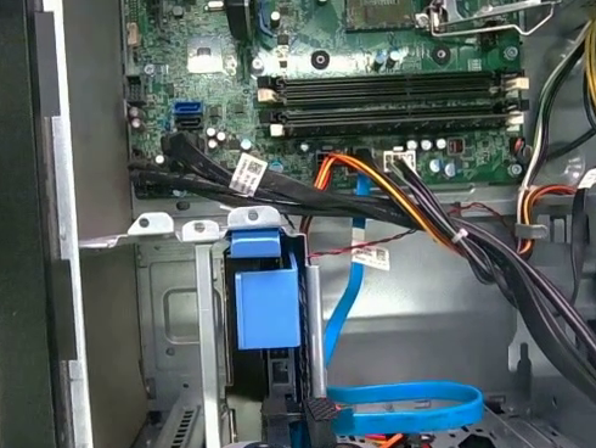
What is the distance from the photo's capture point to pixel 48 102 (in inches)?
5.66

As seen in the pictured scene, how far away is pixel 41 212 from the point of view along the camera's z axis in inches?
5.52

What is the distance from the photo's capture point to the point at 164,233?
0.158 meters

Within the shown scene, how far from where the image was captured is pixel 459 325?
1.082 feet

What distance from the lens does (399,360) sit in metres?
0.328

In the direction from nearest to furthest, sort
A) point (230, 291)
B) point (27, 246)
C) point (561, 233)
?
1. point (27, 246)
2. point (230, 291)
3. point (561, 233)

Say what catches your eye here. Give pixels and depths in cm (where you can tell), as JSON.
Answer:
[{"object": "blue flat cable", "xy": [401, 404]}, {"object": "disk", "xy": [268, 308], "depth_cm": 16.1}]

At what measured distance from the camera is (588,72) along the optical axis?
0.955 feet

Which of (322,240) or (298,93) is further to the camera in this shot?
(322,240)

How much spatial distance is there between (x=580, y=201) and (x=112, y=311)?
245mm

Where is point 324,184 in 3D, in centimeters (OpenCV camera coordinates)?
(1.4, -2.1, 26.2)

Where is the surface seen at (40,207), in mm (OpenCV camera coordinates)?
(-78, -5, 140)

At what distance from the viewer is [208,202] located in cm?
31.0

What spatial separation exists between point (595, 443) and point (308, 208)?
0.649ft

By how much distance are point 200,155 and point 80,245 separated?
0.097 metres

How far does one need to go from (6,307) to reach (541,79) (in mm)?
326

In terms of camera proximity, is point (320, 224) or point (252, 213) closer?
point (252, 213)

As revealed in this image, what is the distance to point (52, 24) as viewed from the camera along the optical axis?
0.144 m
